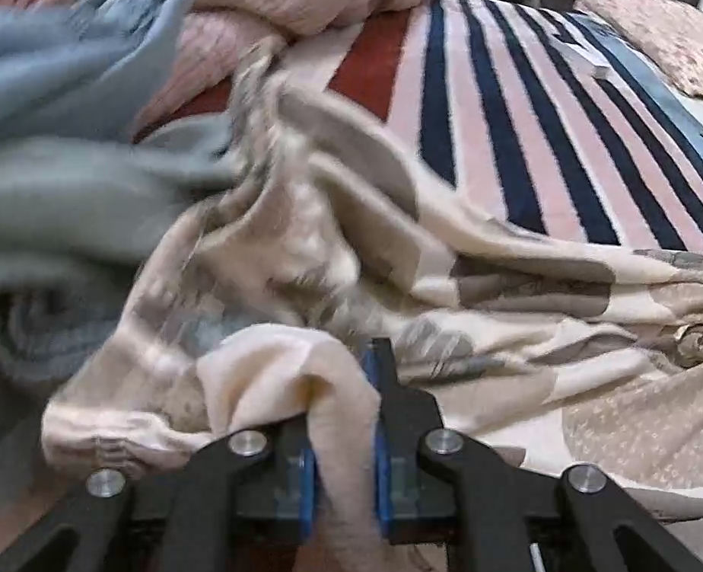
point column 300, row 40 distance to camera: 23 in
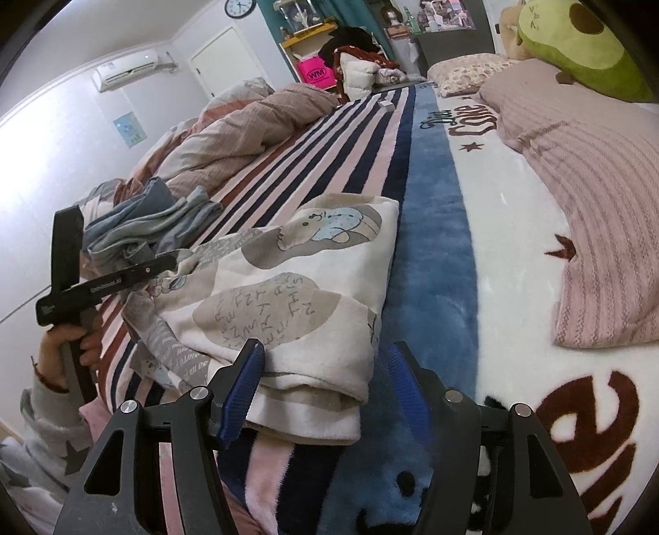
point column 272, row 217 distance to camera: 15 in
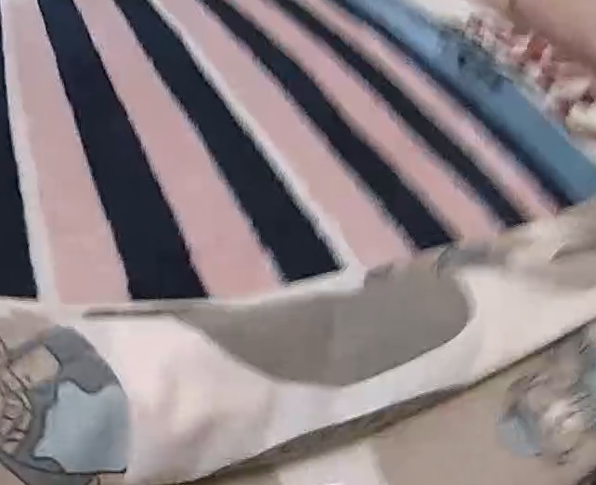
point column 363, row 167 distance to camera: 13 in
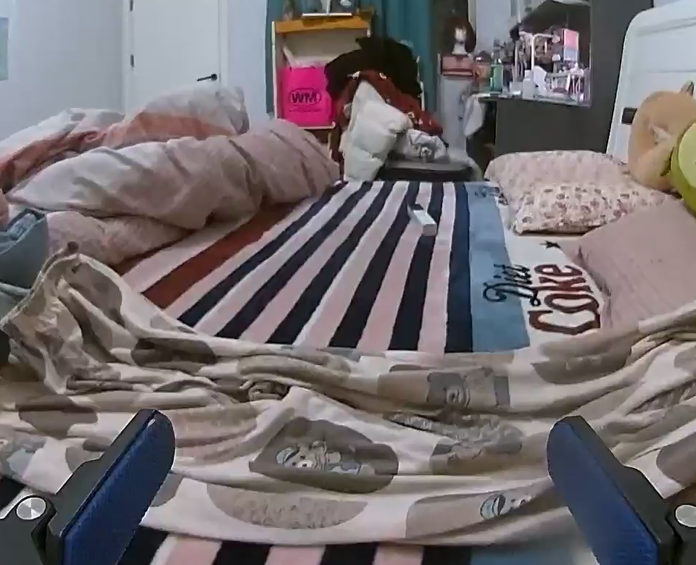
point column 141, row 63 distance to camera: 116 in
